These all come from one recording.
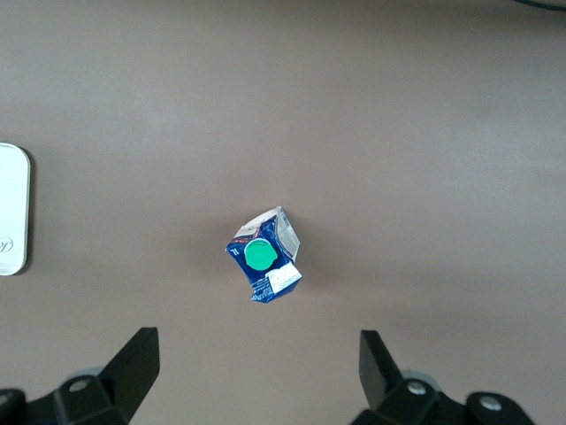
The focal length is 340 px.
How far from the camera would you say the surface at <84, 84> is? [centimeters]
55.0

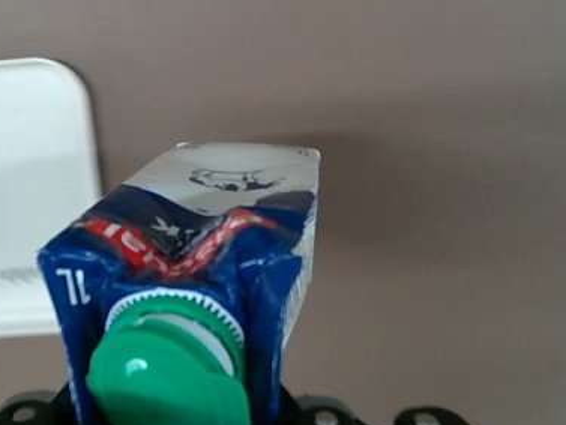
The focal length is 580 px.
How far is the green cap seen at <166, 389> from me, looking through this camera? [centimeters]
10.4

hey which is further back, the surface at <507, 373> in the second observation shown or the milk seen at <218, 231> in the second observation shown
surface at <507, 373> in the second observation shown

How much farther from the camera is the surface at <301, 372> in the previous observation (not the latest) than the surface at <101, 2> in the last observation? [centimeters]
19.7

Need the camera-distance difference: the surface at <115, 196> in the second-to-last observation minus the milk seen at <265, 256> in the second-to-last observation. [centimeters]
19.8

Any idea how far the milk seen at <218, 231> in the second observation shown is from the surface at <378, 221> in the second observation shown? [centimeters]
35.9

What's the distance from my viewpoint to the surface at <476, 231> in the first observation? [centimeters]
55.9

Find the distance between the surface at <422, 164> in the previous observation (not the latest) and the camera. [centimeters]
54.9

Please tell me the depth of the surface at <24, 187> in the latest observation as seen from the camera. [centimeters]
43.1

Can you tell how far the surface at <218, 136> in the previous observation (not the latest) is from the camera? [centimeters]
55.3

